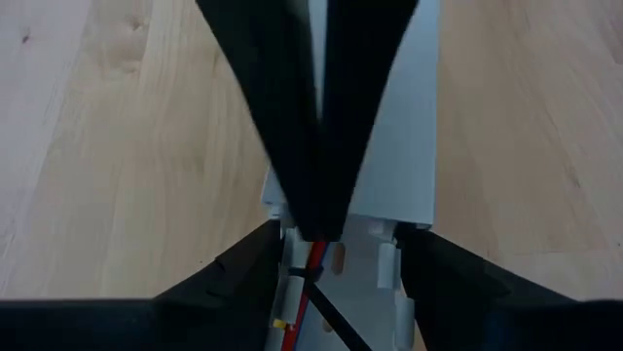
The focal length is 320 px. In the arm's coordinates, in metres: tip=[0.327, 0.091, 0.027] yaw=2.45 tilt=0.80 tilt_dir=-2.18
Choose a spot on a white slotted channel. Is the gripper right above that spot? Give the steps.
White slotted channel: pixel (340, 278)
Spot straight below the gripper: (342, 233)
Offset right in the picture ≈ -0.001 m
Offset up in the picture ≈ -0.011 m
Picture right, in the arm's axes = (cos(yaw), sin(yaw)) = (cos(2.45), sin(2.45)) = (-0.770, 0.638)
Picture up, in the arm's axes = (-sin(yaw), cos(yaw)) = (-0.638, -0.770)
Move = offset right × picture right + offset up × picture up = -0.001 × (-0.770, 0.638) + (-0.011) × (-0.638, -0.770) = (0.008, 0.008) m
Goal = tip + move = (0.327, 0.091) + (0.008, 0.008) = (0.335, 0.099) m
Distance to move = √(0.008² + 0.008²) = 0.011 m
Lined up (within 0.02 m)? 0.011 < 0.02, so yes
